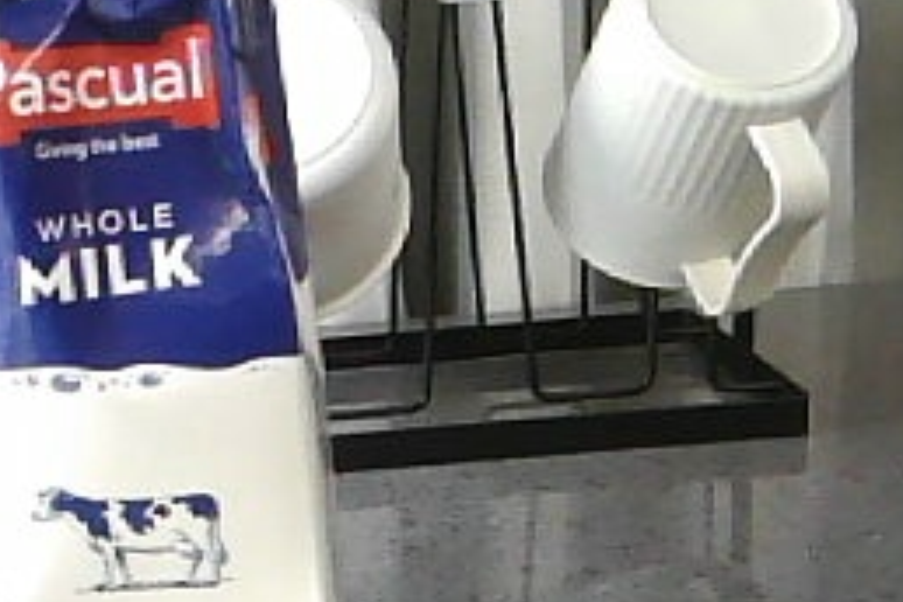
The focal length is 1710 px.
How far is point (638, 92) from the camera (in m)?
0.534
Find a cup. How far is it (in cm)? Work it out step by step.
Pixel: (684, 176)
Edges: (586, 63), (824, 158)
Size in pixels = √((824 − 586)² + (158 − 63)²) = 256 px
Real size ≈ 8.2 cm
Depth = focal length × real size ÷ size in pixels = 1710 × 8.2 ÷ 256 = 54.8 cm
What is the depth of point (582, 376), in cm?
66.5
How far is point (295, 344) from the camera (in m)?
0.338
